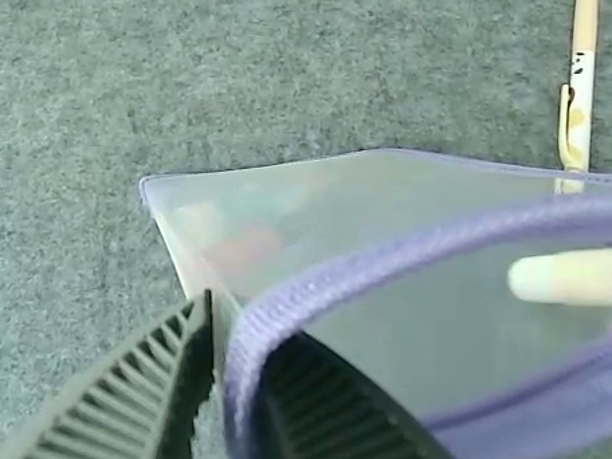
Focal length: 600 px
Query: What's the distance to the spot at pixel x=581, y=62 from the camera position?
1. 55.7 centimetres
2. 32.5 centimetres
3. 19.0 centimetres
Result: 2
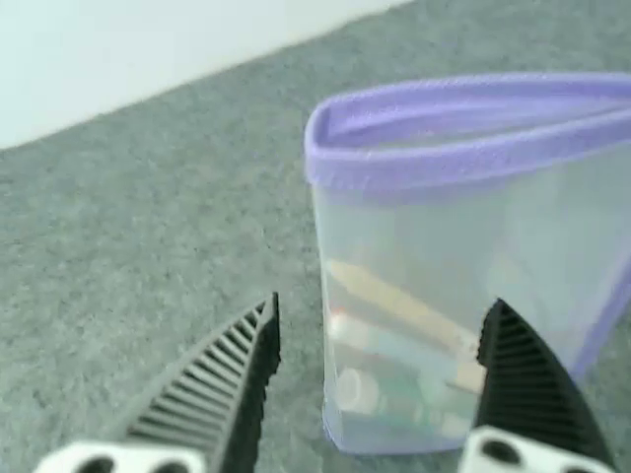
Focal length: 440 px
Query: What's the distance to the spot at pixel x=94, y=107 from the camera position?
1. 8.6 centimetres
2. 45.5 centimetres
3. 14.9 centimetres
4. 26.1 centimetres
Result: 2
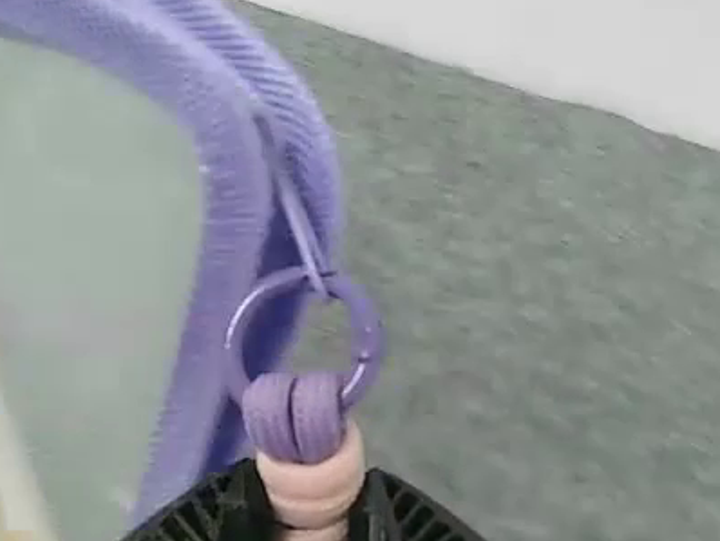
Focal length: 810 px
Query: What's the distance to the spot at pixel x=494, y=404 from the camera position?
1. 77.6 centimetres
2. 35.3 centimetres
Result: 2
